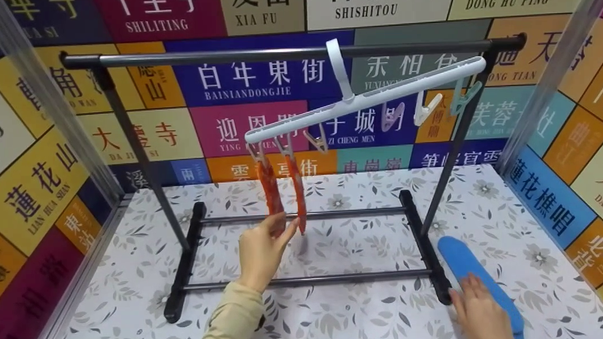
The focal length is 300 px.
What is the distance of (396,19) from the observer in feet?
2.156

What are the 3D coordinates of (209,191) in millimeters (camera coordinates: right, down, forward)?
(-283, 67, 923)

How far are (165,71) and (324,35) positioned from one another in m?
0.382

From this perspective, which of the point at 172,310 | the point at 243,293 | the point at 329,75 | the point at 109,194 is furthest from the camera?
the point at 109,194

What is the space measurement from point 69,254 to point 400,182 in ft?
3.095

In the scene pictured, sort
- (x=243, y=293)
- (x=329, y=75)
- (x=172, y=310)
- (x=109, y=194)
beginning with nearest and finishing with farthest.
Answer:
(x=243, y=293)
(x=172, y=310)
(x=329, y=75)
(x=109, y=194)

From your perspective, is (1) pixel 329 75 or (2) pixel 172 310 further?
(1) pixel 329 75

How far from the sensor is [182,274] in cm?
68.6

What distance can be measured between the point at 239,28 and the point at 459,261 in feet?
2.361

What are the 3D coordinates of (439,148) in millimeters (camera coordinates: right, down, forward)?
(425, -64, 919)

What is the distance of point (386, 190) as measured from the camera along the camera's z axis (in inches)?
34.81

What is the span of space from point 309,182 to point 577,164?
2.217 feet

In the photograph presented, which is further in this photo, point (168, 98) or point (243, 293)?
point (168, 98)

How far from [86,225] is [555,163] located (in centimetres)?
128.2

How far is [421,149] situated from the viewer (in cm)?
91.6

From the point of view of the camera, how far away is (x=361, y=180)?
3.015 feet

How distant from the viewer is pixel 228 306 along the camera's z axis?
1.409ft

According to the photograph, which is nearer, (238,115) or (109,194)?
(238,115)

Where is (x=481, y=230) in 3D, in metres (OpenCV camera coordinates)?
(0.465, 0.156, 0.763)

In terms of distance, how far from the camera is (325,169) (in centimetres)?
93.6

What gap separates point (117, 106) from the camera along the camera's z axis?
459 mm

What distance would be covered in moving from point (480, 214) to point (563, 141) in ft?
0.874

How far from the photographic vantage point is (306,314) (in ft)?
2.020
